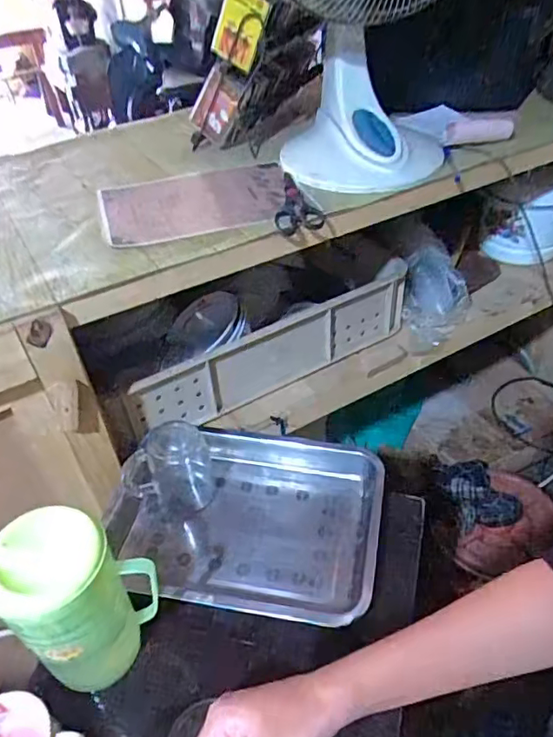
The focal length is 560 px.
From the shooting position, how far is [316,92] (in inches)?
44.64

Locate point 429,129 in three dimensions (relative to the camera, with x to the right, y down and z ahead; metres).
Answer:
(0.276, -0.432, 1.016)

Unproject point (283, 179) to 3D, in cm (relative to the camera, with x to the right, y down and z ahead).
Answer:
(1.0, -29.8, 88.4)

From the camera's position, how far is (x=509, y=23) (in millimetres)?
1118

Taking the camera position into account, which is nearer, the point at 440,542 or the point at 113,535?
the point at 113,535

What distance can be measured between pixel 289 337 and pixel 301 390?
105 millimetres

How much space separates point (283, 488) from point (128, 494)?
21.3 cm

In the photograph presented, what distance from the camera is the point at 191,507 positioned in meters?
0.78

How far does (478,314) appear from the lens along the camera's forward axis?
1157mm

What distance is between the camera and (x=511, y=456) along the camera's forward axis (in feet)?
4.96

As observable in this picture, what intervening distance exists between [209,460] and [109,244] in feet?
1.08

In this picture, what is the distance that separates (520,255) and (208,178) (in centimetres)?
78.6

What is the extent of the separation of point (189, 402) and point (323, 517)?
0.29m

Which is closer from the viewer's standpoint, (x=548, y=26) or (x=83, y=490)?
(x=83, y=490)

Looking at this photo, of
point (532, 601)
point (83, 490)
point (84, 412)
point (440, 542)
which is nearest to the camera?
point (532, 601)

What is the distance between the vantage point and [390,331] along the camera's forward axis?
1.10m

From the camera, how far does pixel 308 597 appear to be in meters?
0.66

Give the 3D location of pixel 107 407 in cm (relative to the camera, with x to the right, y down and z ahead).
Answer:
(-24.8, 5.7, 82.2)

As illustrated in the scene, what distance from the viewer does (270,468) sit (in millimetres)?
816

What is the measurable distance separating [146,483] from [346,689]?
45.5cm

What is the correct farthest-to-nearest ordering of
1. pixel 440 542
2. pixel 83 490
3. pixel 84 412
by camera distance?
pixel 440 542, pixel 83 490, pixel 84 412

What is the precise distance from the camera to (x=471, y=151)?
962 mm

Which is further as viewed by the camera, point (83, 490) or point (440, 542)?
point (440, 542)
